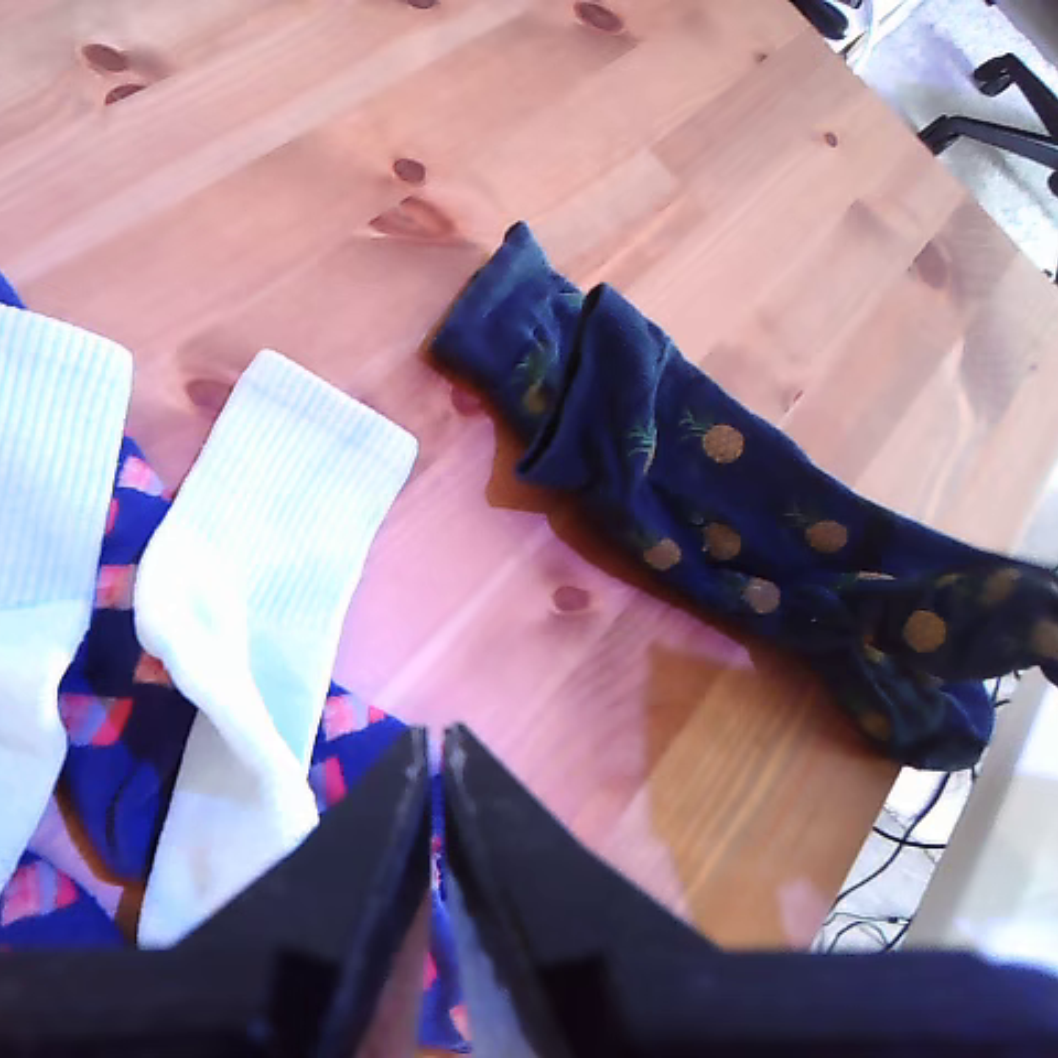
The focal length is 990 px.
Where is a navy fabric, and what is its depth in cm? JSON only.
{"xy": [904, 616], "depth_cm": 36.7}
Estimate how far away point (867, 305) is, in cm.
52.6
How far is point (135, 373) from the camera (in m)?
0.35
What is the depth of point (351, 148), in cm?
42.5
